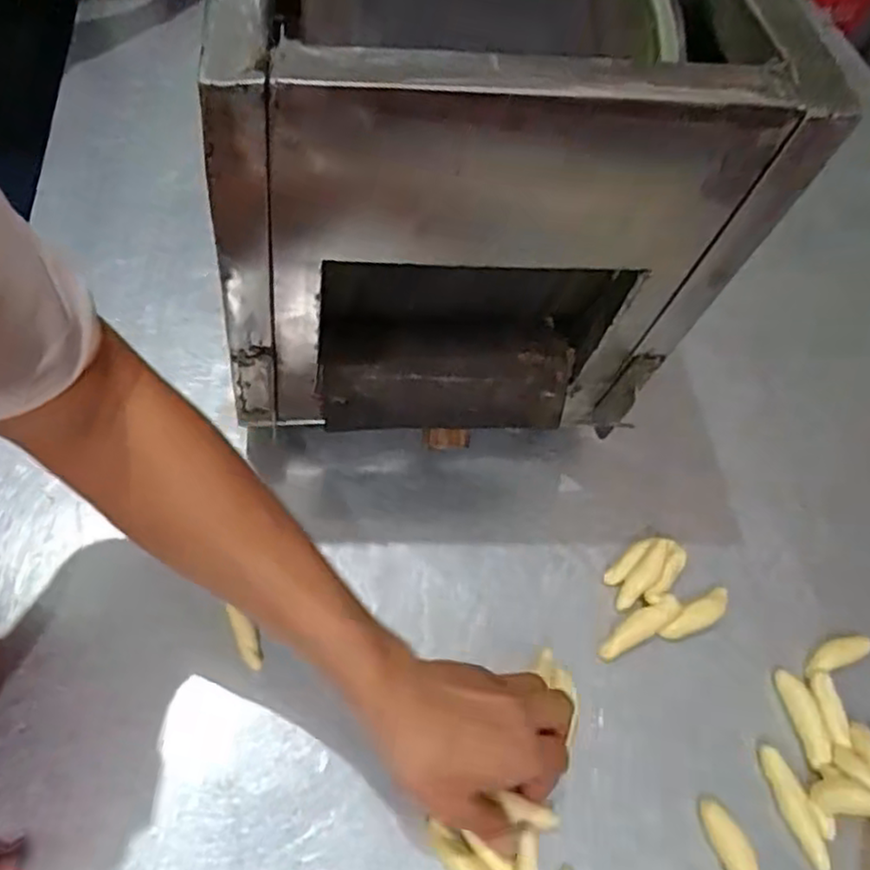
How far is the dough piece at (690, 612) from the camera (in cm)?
54.9
